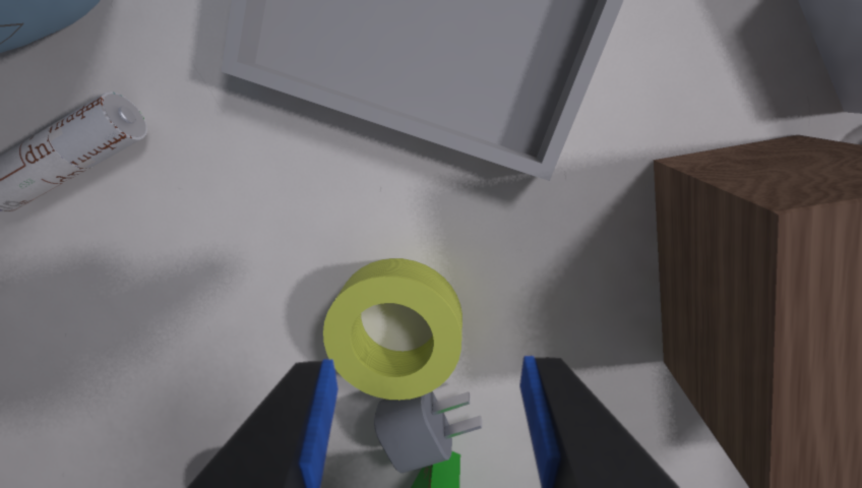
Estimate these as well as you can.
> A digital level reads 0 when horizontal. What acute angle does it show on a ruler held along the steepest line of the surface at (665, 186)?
90°.
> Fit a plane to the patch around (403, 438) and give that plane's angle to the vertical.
88°.
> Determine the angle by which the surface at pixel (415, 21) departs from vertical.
90°.
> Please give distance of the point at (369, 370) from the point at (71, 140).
0.133 m.
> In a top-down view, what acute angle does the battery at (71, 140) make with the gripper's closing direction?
25°.
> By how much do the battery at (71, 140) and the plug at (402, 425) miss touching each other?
0.138 m.
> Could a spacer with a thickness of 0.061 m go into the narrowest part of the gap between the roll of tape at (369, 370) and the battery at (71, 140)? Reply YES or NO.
YES.
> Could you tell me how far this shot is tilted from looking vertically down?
20°.
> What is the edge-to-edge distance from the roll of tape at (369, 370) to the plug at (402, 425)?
0.004 m.
